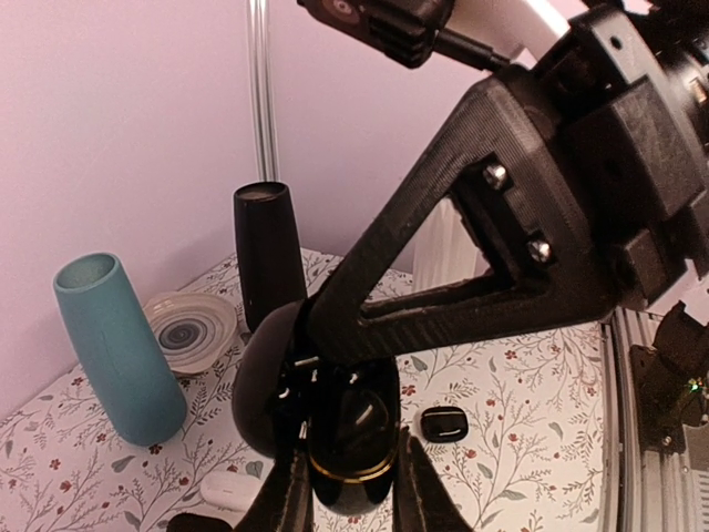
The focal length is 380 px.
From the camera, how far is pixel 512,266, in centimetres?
9.6 centimetres
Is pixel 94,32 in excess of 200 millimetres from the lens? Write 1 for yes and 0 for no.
1
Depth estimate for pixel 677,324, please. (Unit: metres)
0.328 metres
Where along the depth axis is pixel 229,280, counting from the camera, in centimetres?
67.5 centimetres
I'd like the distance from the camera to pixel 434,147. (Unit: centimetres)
8.7 centimetres
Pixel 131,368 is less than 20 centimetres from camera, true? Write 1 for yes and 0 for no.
0
